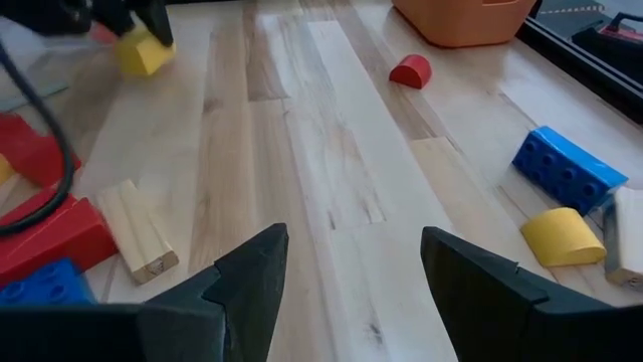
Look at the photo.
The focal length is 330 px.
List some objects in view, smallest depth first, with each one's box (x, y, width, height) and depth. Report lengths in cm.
blue toy brick: [0, 258, 95, 48]; 17.1 cm
red half-cylinder block: [0, 189, 117, 100]; 18.3 cm
yellow half-cylinder block: [520, 207, 86, 60]; 19.9 cm
natural wooden block: [97, 180, 82, 104]; 20.0 cm
red toy block: [0, 188, 77, 60]; 20.3 cm
blue toy brick: [512, 127, 116, 88]; 22.4 cm
red half-cylinder block: [0, 115, 81, 72]; 23.3 cm
red toy block: [7, 136, 74, 51]; 23.7 cm
yellow half-cylinder block: [0, 155, 15, 30]; 24.3 cm
red toy block: [0, 114, 39, 49]; 24.8 cm
yellow half-cylinder block: [115, 27, 61, 48]; 31.2 cm
red toy block: [389, 54, 43, 35]; 33.2 cm

